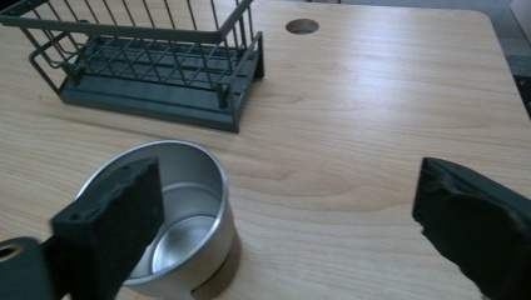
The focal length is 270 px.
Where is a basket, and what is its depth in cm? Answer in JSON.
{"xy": [124, 75], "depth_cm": 31.2}
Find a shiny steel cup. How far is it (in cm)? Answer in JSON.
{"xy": [184, 270], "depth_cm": 13.3}
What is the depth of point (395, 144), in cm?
24.9
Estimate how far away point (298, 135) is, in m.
0.265
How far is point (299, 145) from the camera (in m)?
0.257
